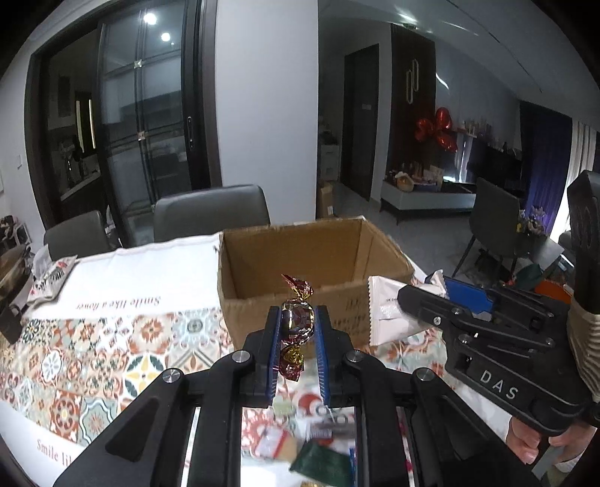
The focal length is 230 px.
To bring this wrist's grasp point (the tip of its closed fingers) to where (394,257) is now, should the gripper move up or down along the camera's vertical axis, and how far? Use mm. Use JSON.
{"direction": "up", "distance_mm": 31}

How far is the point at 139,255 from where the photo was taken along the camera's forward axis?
553mm

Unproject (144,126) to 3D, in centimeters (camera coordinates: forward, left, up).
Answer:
(102.2, 94.1, 79.4)

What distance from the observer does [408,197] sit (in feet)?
6.96

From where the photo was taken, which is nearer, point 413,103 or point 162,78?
point 162,78

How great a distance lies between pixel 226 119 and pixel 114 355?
122.9cm

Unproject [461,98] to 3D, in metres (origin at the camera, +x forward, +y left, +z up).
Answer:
(1.897, -2.146, 2.049)

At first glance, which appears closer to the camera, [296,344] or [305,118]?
[296,344]

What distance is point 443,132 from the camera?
194.7cm

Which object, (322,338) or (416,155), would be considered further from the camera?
(416,155)

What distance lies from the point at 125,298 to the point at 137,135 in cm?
121.1

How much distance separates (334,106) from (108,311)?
3.80 metres

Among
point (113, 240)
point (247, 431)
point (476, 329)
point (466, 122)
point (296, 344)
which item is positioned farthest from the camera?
point (466, 122)

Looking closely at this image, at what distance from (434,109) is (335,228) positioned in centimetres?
275.0

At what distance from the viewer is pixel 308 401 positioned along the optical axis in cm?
26.5

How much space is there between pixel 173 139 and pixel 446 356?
5.170 feet

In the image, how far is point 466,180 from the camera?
2.64 meters

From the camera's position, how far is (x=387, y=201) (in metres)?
2.39

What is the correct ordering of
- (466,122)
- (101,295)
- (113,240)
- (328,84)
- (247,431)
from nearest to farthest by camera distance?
(247,431), (101,295), (113,240), (466,122), (328,84)

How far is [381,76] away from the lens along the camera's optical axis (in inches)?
74.26

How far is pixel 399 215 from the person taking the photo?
2297 mm

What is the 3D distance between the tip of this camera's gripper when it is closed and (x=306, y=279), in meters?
0.28

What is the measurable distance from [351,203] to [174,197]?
244.2 centimetres

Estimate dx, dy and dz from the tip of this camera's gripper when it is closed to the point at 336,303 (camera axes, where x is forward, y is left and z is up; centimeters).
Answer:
(11.7, -4.4, -1.9)

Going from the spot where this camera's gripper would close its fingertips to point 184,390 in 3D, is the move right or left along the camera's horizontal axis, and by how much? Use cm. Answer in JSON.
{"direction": "left", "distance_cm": 3.8}

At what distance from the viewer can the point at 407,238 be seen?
6.805 feet

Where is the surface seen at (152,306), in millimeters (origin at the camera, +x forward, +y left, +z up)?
(399, 297, -106)
